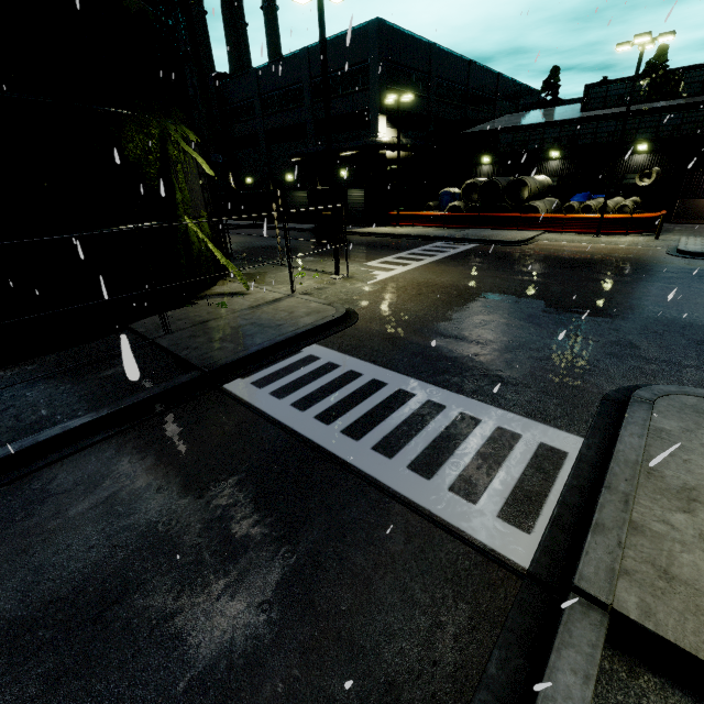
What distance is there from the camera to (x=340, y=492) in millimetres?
5066

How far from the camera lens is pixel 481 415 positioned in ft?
21.5

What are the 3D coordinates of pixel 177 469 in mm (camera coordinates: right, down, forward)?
(-2792, 1876, 5637)

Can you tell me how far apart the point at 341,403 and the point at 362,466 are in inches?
72.2

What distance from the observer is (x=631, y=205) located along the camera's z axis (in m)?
23.9

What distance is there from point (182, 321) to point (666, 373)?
12790 mm

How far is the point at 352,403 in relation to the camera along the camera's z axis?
7102mm

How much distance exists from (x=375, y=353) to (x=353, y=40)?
32231 millimetres

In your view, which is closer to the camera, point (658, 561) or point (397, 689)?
point (397, 689)

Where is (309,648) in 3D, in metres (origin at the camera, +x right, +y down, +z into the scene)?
(-0.41, 2.84, 3.38)

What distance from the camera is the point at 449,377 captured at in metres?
7.83

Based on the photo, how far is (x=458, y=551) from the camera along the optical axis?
13.7 ft

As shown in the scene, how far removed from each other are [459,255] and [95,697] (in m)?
20.7

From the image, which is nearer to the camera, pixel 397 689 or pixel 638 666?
pixel 397 689

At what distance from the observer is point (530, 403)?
269 inches

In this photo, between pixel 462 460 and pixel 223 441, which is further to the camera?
pixel 223 441

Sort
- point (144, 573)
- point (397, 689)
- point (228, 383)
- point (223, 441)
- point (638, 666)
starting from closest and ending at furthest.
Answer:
point (397, 689)
point (638, 666)
point (144, 573)
point (223, 441)
point (228, 383)

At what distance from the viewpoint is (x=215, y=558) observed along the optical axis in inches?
167

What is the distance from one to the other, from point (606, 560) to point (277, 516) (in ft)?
12.6

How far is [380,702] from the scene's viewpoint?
3.00 metres

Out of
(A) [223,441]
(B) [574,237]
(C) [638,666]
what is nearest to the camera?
(C) [638,666]

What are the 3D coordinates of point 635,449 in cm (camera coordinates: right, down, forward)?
(416, 143, 516)

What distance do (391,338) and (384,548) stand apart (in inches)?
251
